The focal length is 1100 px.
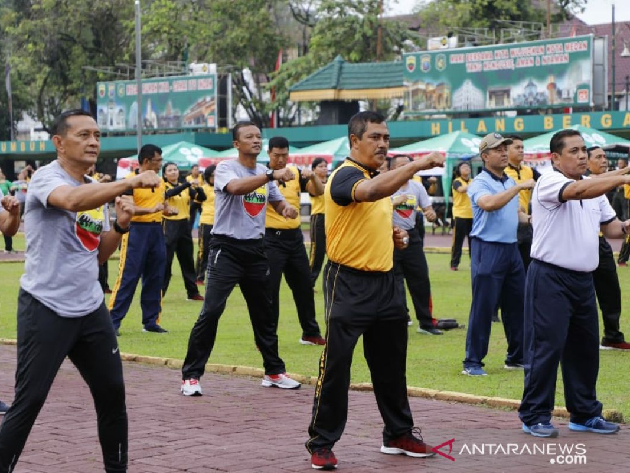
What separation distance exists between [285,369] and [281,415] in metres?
1.80

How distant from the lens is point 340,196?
252 inches

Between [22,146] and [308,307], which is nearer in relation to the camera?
[308,307]

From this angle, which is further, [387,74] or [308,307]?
[387,74]

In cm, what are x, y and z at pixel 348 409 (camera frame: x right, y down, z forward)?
(25, 128, 817)

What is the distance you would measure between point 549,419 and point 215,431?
2.22 m

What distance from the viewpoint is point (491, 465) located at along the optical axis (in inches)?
253

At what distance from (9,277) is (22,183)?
7068mm

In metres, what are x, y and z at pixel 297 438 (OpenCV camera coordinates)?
(-0.11, 1.33, 7.26)

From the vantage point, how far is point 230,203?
9.09 m

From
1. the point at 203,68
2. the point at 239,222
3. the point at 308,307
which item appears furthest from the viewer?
the point at 203,68

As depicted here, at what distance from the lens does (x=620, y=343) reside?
1083cm

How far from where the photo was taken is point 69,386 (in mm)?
9358

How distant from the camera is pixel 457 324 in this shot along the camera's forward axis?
13.1 m

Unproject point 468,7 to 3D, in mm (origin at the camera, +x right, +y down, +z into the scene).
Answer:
(6806, -10117, 48918)

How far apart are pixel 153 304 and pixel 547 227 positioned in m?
6.78

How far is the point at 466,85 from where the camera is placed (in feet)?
137

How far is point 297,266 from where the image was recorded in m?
11.4

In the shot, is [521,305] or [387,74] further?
[387,74]

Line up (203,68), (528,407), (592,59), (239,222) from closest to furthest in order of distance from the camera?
1. (528,407)
2. (239,222)
3. (592,59)
4. (203,68)

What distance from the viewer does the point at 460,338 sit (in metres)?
12.2

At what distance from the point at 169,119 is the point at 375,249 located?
4652cm

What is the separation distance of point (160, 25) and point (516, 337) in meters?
47.1
